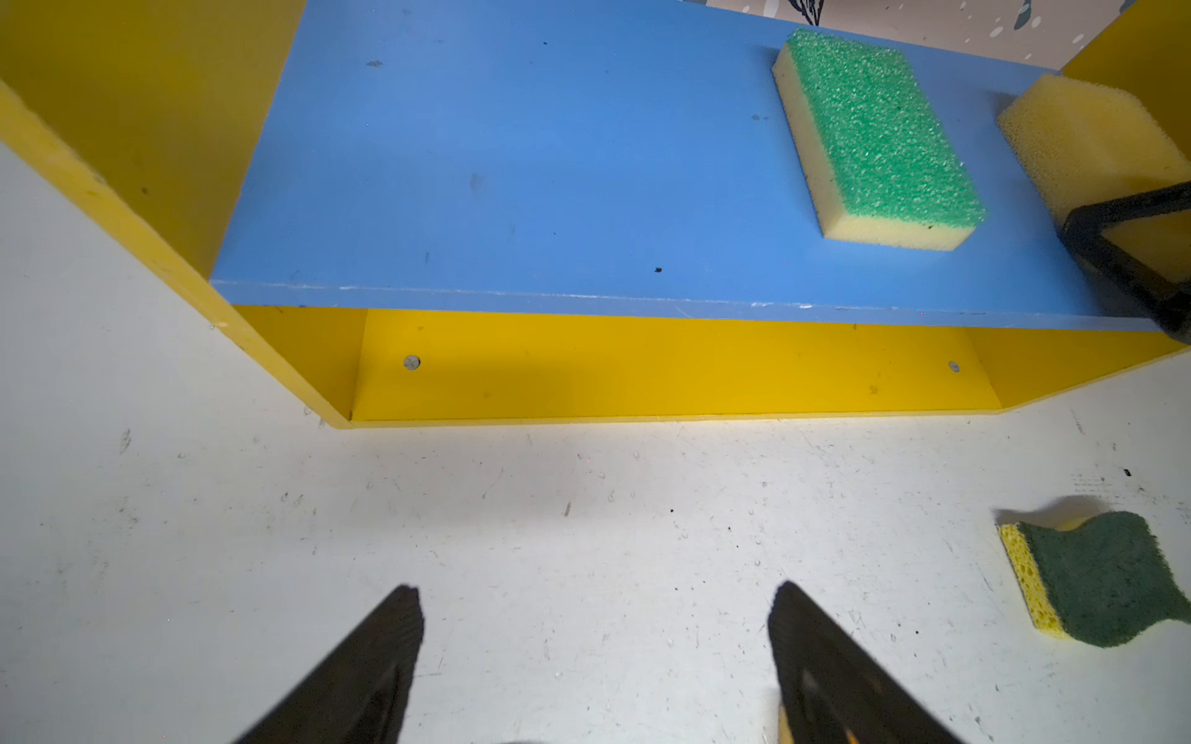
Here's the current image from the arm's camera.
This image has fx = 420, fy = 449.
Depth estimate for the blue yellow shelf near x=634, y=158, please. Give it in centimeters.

18.7 cm.

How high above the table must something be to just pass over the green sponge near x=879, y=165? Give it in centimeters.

16.2 cm.

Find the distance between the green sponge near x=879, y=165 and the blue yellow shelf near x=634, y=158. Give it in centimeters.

10.8 cm.

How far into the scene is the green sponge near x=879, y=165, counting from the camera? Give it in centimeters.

18.5 cm.

